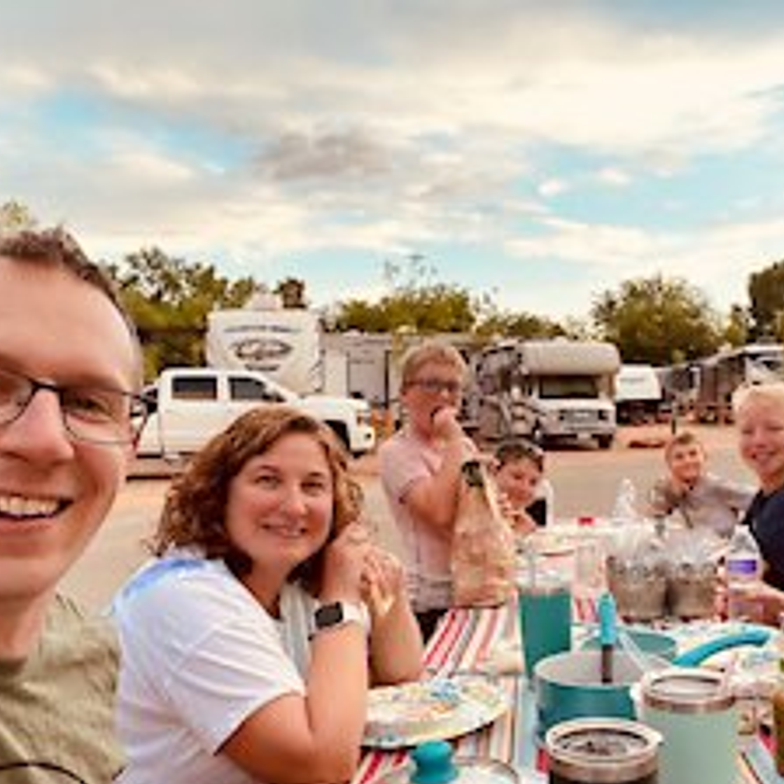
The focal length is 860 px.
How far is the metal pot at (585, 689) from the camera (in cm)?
145.1
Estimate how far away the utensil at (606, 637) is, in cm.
146.5
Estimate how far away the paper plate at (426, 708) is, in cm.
186.4
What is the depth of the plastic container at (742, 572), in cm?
272.7
